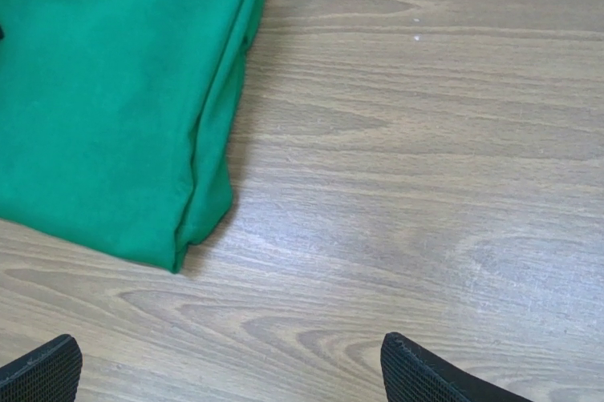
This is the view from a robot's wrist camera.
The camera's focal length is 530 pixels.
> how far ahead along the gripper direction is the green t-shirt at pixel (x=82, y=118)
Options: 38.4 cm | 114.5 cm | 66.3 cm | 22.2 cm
22.2 cm
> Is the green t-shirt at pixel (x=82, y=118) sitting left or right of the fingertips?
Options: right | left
left
